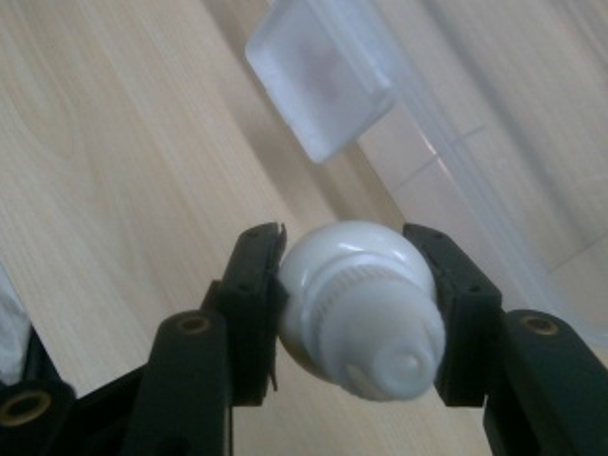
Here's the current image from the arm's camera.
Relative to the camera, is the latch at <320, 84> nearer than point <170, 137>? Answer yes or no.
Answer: yes
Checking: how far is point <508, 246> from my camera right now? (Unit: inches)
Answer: About 9.9 inches.
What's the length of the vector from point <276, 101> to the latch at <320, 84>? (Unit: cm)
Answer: approx 2.5 centimetres
